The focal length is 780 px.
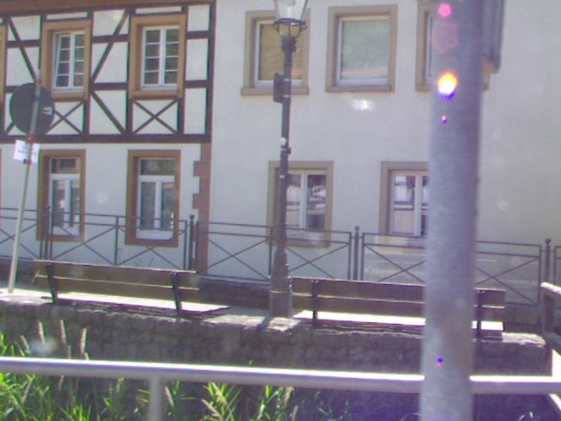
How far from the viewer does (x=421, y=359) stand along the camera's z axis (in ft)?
23.5

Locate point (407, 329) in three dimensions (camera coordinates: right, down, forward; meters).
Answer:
(1.22, 1.11, 7.41)

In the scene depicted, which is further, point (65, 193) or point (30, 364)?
point (65, 193)

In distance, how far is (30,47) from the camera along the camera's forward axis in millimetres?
18792

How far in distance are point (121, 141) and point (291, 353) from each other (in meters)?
10.8

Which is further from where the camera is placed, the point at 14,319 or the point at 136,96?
the point at 136,96

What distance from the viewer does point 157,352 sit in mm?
8043

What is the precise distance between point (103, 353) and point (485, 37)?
7066mm

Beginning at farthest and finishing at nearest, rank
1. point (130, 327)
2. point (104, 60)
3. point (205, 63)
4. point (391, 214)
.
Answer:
point (104, 60), point (205, 63), point (391, 214), point (130, 327)

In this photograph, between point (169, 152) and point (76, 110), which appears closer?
point (169, 152)

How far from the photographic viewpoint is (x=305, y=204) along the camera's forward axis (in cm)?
1550

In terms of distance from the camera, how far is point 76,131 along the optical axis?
59.0 ft

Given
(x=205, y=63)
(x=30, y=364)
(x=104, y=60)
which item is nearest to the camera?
(x=30, y=364)

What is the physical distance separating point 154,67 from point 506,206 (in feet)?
30.7

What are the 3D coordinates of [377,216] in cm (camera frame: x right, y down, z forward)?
(183, 11, 1468)

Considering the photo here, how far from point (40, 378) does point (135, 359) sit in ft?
2.93

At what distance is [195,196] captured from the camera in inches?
648

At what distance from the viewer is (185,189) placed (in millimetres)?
16644

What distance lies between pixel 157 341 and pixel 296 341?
1.46m

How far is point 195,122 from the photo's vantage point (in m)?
16.6

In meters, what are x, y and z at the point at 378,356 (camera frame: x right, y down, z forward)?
(0.91, 1.31, 7.27)

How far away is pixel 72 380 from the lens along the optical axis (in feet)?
28.1

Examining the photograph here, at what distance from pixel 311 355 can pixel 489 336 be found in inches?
67.3
